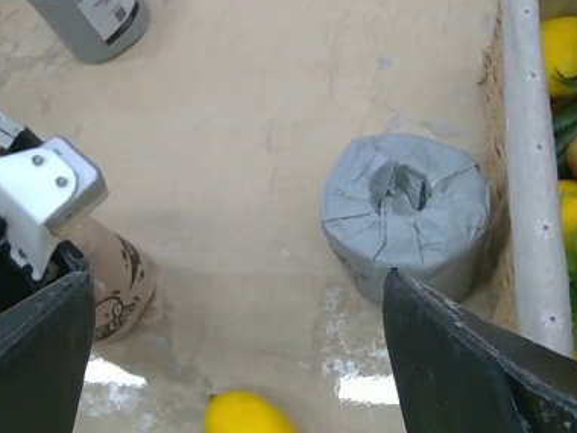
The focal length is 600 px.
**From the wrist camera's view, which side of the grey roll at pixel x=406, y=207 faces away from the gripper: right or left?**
right

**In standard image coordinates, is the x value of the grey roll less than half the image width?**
no

